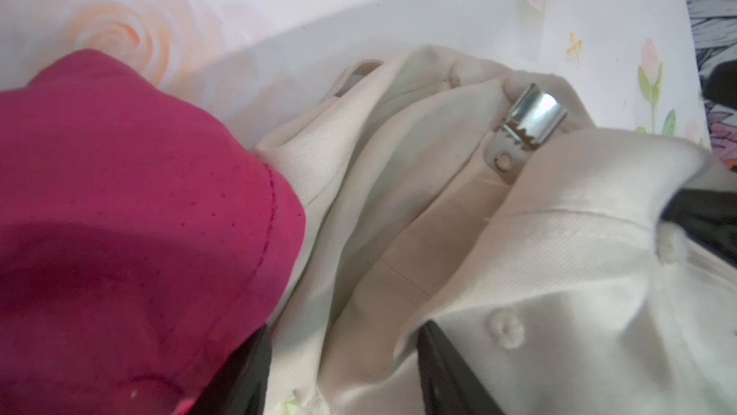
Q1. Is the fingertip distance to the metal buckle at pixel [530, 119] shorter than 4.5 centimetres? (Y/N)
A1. N

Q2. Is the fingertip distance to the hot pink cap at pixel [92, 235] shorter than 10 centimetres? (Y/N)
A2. Y

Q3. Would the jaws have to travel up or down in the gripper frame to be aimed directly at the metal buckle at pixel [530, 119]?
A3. up

